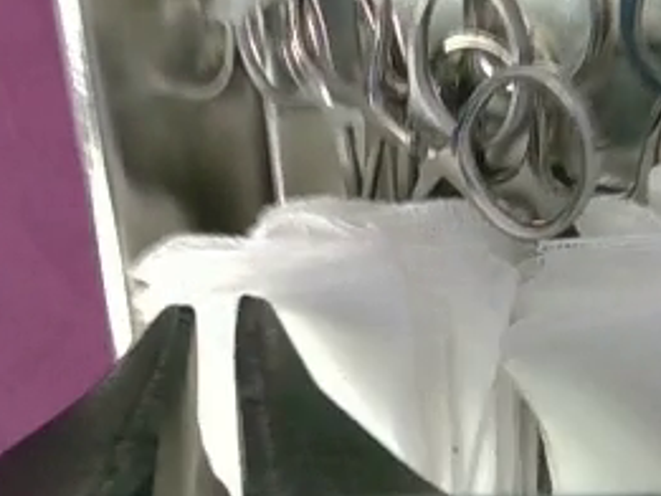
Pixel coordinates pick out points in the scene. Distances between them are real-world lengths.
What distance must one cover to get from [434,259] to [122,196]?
5.9 cm

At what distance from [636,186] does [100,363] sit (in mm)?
168

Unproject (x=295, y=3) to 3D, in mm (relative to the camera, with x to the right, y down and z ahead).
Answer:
(-7, -46, 186)

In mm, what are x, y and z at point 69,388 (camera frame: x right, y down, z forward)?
(-77, 41, 291)

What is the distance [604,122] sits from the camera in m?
0.161

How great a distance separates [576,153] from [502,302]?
2.9 cm

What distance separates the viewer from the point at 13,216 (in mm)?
280

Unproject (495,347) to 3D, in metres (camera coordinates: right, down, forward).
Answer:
(0.024, 0.015, 0.152)

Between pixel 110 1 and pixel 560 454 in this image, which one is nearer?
pixel 560 454

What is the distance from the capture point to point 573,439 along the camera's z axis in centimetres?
14.3

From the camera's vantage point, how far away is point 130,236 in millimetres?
183

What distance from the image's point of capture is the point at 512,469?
0.501ft

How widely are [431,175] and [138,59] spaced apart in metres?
0.058

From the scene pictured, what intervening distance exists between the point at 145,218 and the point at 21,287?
0.117m

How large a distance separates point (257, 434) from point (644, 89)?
9.2cm

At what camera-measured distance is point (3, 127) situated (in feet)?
0.878

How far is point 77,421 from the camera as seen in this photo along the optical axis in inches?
3.83

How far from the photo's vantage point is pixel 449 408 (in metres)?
0.152

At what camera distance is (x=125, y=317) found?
181 mm
